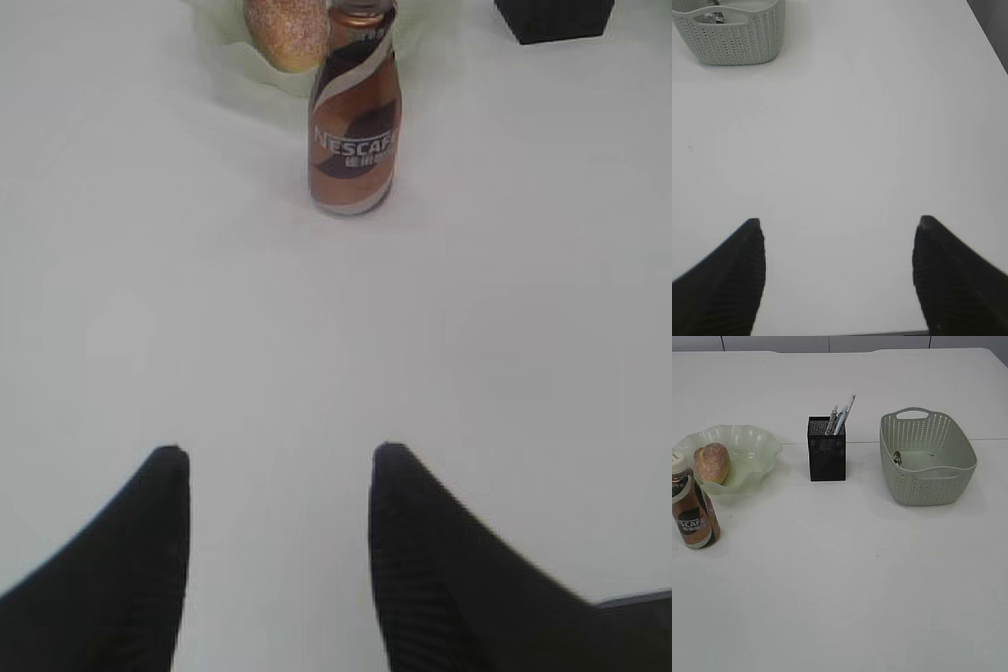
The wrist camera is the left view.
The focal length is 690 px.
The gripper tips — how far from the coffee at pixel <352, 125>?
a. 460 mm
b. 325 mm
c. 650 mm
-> b
